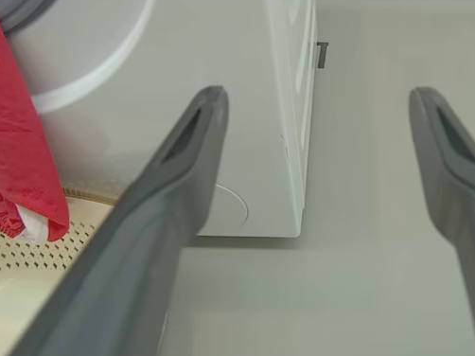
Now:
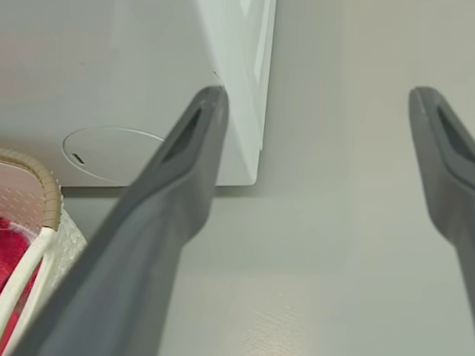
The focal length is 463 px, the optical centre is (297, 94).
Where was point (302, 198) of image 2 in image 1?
[339, 251]
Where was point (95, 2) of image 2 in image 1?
[203, 83]
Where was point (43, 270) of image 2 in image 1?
hidden
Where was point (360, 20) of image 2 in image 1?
[386, 101]
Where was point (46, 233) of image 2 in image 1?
hidden
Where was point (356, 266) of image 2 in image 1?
[387, 311]
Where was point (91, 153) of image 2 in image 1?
hidden
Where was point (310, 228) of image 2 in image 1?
[347, 277]
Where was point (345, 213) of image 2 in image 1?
[377, 265]
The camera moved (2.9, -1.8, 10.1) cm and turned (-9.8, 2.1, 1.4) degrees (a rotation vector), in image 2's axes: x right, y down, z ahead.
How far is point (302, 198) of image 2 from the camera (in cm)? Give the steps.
In image 1: (339, 251)
Lens distortion: small
With the camera's turn undone = (339, 251) rotated by (9.8, -2.1, -1.4) degrees = (323, 166)
Parallax in y = 166 - 198 = -32 px
Pixels from centre = 166 - 94 = 72 px
Depth = (focal length * move down - pixels from centre * move ahead) / parallax = (463 * (-1.8) - 72 * 10.1) / (-32) = (-833.4 - 727.2) / (-32) = -1560.6 / (-32) = 48.8 cm
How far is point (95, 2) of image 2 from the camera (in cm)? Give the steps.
In image 1: (203, 83)
Lens distortion: small
With the camera's turn undone = (203, 83) rotated by (9.8, -2.1, -1.4) degrees = (182, 5)
Parallax in x = 182 - 95 = 87 px
Pixels from centre = 182 - 297 = -115 px
Depth = (focal length * move right - pixels from centre * move ahead) / parallax = (463 * 2.9 - (-115) * 10.1) / 87 = (1342.7 - (-1161.5)) / 87 = 2504.2 / 87 = 28.8 cm
